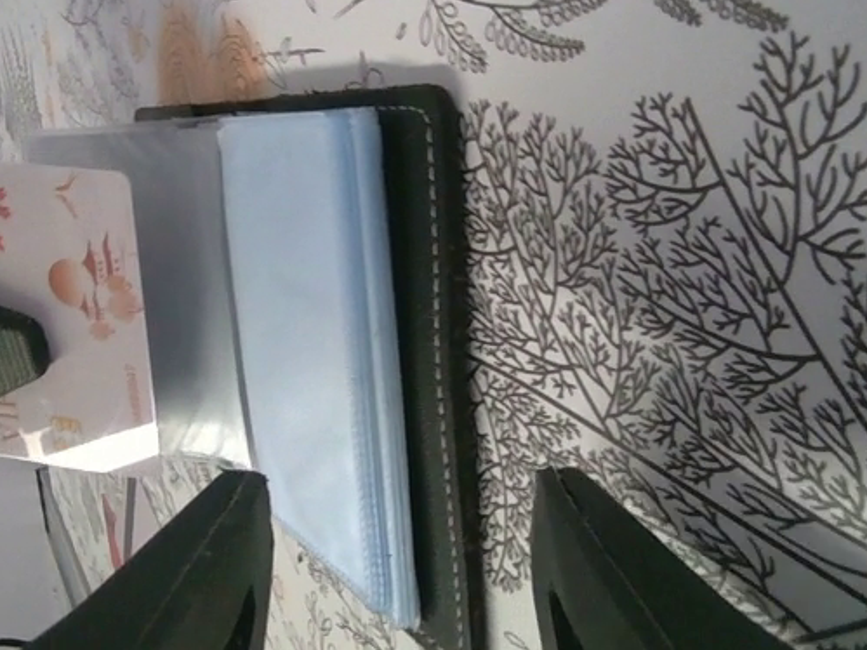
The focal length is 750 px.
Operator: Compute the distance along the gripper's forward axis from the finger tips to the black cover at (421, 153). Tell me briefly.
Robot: 0.038 m more.
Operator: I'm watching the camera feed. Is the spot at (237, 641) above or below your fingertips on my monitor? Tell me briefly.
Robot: The spot at (237, 641) appears below the fingertips in the camera image.
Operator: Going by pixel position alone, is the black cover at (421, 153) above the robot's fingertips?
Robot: Yes.
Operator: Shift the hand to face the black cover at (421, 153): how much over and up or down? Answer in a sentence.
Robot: You'd go 0.001 m right and 0.035 m up.
